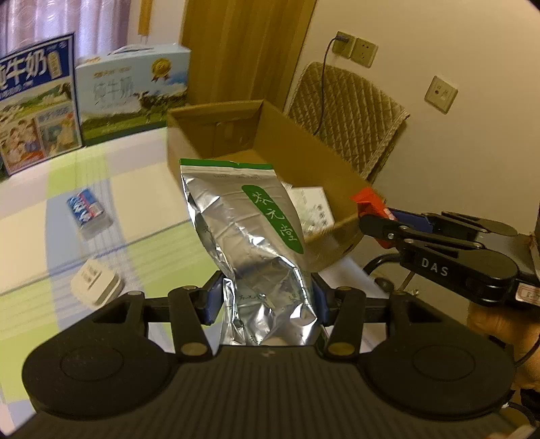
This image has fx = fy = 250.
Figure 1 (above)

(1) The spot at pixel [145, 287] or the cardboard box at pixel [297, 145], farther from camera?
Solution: The cardboard box at pixel [297, 145], I'd say.
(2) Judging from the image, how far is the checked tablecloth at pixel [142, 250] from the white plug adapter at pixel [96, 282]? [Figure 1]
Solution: Somewhere around 94 millimeters.
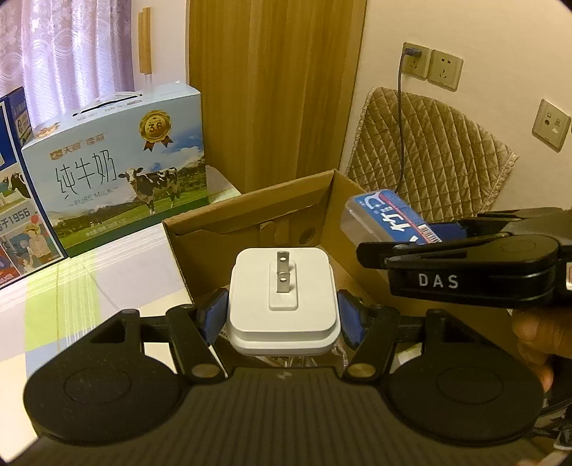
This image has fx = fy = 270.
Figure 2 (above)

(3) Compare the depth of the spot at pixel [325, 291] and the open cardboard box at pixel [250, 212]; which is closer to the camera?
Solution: Should be the spot at pixel [325, 291].
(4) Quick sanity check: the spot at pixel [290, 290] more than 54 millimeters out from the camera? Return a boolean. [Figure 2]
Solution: True
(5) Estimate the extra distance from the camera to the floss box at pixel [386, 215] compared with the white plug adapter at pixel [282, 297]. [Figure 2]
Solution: The gap is 60 millimeters.
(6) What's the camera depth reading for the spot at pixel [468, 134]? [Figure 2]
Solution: I'd estimate 460 millimeters.
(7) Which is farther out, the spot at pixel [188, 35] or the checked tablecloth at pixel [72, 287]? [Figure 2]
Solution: Farther: the spot at pixel [188, 35]
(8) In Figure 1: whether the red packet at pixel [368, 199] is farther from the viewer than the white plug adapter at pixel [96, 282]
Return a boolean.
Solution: False
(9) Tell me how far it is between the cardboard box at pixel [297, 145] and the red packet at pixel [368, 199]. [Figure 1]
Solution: Roughly 276 millimeters.
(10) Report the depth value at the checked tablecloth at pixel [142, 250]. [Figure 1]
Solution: Looks like 345 millimeters.
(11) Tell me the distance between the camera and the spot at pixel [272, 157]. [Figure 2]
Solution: 681 millimeters or so.
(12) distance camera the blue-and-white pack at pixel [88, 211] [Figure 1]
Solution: Maybe 323 millimeters.
